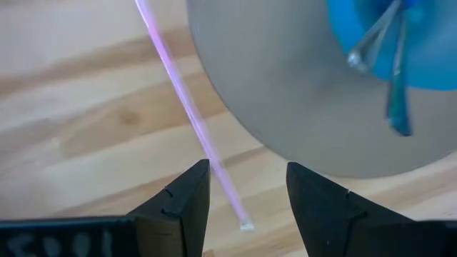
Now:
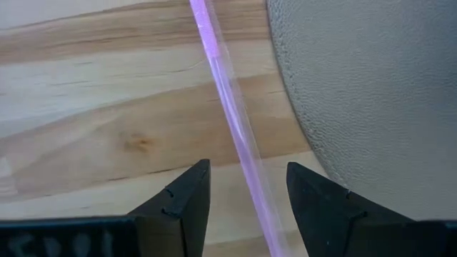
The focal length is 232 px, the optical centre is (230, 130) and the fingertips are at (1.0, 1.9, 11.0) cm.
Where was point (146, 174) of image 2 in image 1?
[139, 136]
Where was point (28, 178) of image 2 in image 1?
[69, 147]
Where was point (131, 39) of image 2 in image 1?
[122, 61]
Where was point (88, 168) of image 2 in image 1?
[104, 137]
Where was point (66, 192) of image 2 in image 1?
[93, 152]
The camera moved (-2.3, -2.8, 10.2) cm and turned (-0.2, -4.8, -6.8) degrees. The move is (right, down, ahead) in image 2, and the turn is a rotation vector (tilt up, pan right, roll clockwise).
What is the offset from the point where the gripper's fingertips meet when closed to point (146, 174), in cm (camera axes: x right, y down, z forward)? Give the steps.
Same point in image 1: (139, 136)
Lens distortion: small
Without the rotation = (139, 136) rotated by (0.2, 4.8, 6.8) degrees = (161, 126)
Shift in y = 126 - 174 = -48 px
Pixels from centre = 126 - 130 = -4 px
Depth = (focal length * move down - pixels from centre * move ahead) / shift = (232 * (-2.8) - (-4) * 10.2) / (-48) = (-649.6 - (-40.8)) / (-48) = -608.8 / (-48) = 12.7 cm
Right of the camera = (x - centre x) * depth / focal length = (146 - 230) * 12.7 / 232 = -4.6 cm
Down from the camera = (y - centre y) * depth / focal length = (174 - 130) * 12.7 / 232 = 2.4 cm
Offset = (right, down, depth) - fingertips = (-4.6, 2.4, 12.7) - (1.0, 1.9, 11.0) = (-5.6, 0.5, 1.7) cm
If I closed now, would that point be between the fingertips? no
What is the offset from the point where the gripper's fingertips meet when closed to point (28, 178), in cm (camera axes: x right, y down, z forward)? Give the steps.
Same point in image 1: (69, 147)
Lens distortion: small
Without the rotation = (69, 147) rotated by (0.2, 4.8, 6.8) degrees = (95, 128)
Shift in x = 95 - 28 = 67 px
Pixels from centre = 95 - 230 = -135 px
Depth = (focal length * move right - pixels from centre * move ahead) / shift = (232 * (-2.3) - (-135) * 10.2) / 67 = (-533.6 - (-1377)) / 67 = 843.4 / 67 = 12.6 cm
Right of the camera ~ -11.1 cm
Down from the camera ~ 2.7 cm
Offset = (right, down, depth) - fingertips = (-11.1, 2.7, 12.6) - (1.0, 1.9, 11.0) = (-12.1, 0.8, 1.6) cm
If I closed now, would that point be between the fingertips? no
